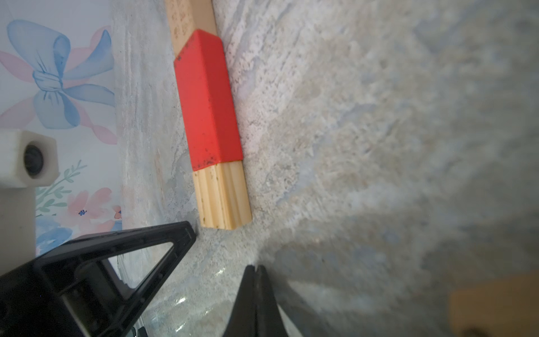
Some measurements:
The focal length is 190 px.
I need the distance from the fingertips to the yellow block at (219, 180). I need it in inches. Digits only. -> 1.9
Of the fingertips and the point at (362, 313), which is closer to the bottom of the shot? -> the point at (362, 313)
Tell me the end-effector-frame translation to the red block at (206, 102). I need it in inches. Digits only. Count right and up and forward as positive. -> [-1.0, 2.9, 1.2]
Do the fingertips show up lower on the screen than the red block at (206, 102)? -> yes
